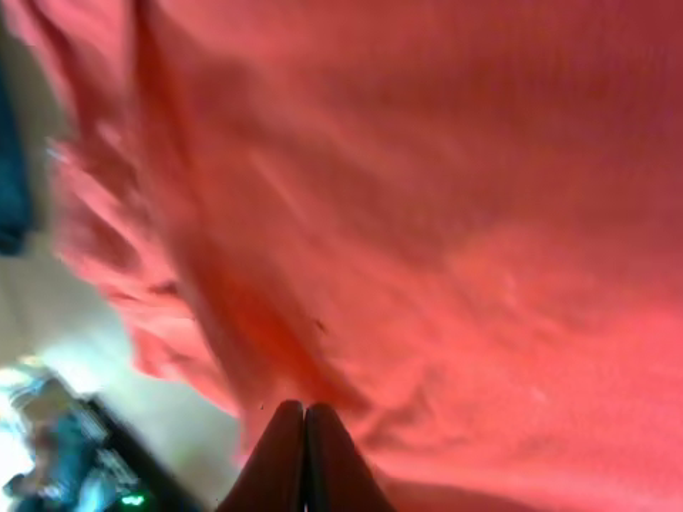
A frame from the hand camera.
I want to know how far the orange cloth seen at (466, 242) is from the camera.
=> 4.6in.
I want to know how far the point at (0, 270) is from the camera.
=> 28.1in.
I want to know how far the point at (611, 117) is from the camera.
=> 3.5in.
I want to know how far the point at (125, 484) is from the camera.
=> 18.7in.
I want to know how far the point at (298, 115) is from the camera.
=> 5.2in.
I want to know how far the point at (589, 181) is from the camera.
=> 3.8in.
